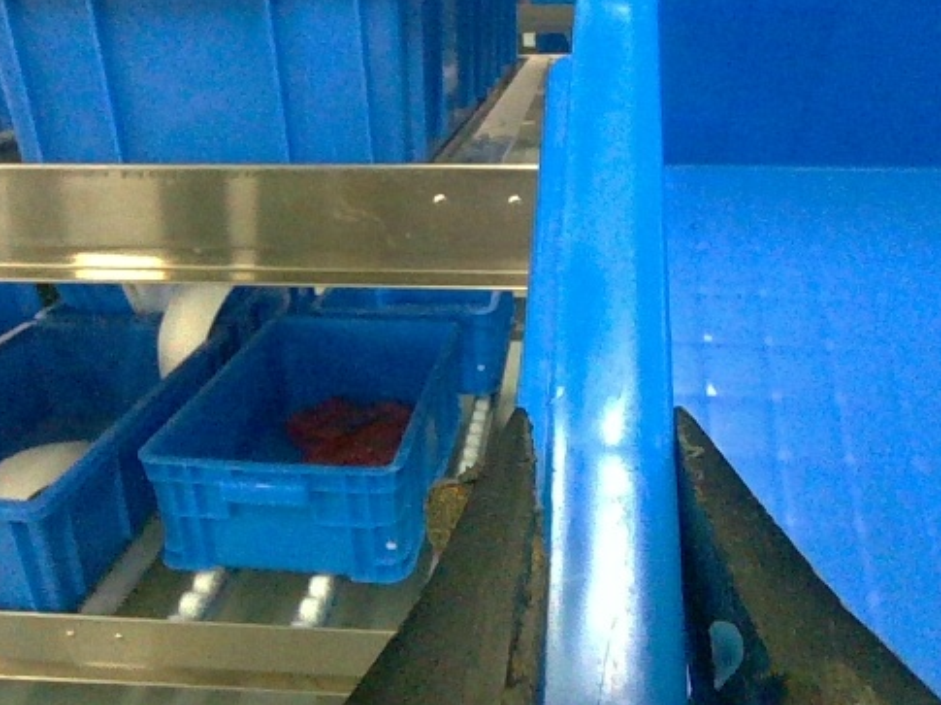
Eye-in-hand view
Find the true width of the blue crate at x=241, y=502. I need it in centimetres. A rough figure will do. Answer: approximately 37 centimetres
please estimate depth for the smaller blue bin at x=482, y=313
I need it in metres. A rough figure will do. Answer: approximately 1.23 metres
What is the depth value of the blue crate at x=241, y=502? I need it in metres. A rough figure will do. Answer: approximately 0.92 metres
